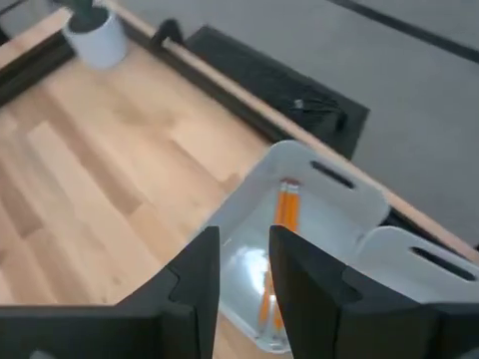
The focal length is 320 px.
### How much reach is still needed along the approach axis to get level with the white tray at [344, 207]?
Along the tool axis, the white tray at [344, 207] sits beyond the tool tip by 25.7 centimetres.

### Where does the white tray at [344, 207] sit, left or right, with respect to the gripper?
For alignment with the white tray at [344, 207], the direction of travel is right.

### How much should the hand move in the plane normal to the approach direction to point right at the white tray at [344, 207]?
In the gripper's frame, pointing the fingers straight at the white tray at [344, 207] calls for a shift of 14.6 centimetres to the right and 11.0 centimetres down.

